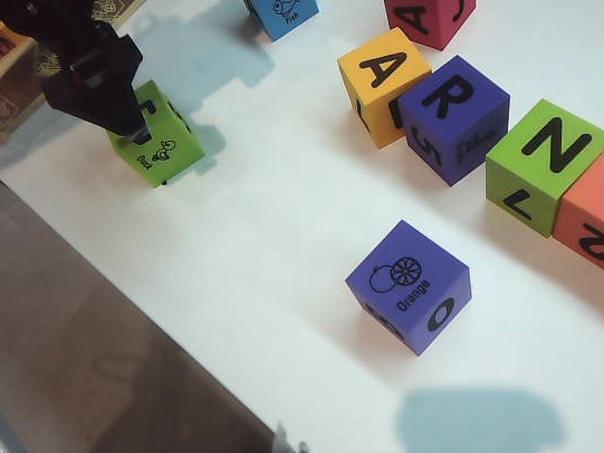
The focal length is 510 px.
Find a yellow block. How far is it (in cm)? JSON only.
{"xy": [383, 67], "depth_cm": 35.5}
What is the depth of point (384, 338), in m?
0.336
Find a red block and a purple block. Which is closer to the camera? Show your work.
Red block: at (430, 22), depth: about 39.1 cm
Purple block: at (408, 283), depth: about 29.1 cm
Compare the depths: 29.1 < 39.1
Closer: purple block
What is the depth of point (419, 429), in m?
0.309
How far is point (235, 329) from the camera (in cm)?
36.7
